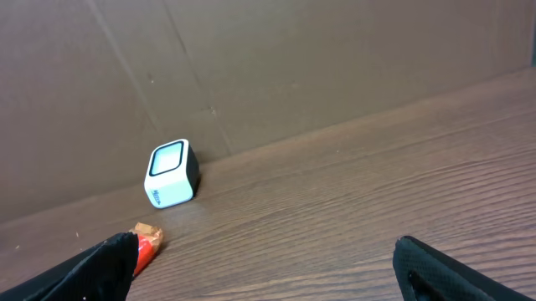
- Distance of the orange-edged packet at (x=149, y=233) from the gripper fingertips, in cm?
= 40.3
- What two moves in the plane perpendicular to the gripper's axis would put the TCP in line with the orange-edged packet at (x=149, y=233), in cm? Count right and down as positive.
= [-19.0, 23.5]
